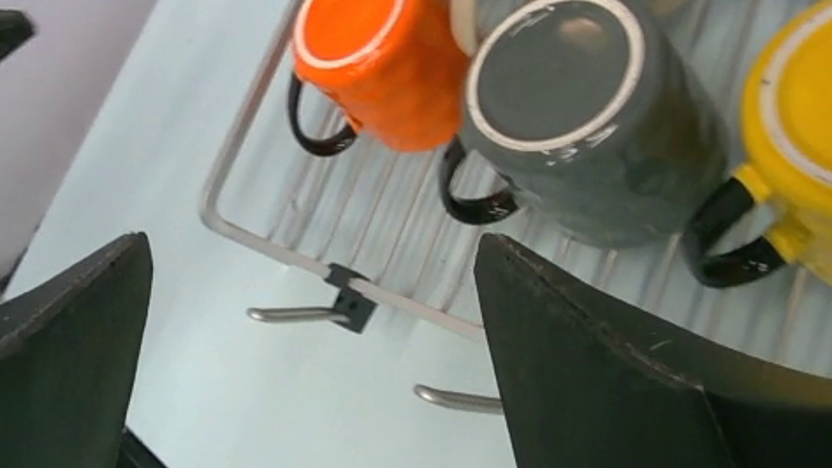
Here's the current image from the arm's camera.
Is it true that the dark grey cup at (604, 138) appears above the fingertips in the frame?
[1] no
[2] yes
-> [2]
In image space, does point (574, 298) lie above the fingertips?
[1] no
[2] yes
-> [1]
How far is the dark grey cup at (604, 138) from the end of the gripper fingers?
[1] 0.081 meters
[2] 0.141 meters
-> [2]
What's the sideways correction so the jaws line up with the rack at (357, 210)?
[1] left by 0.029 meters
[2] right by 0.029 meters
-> [2]
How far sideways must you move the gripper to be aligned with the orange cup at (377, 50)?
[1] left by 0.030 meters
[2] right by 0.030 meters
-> [2]
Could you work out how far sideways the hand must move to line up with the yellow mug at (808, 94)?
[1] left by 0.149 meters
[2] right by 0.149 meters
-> [2]
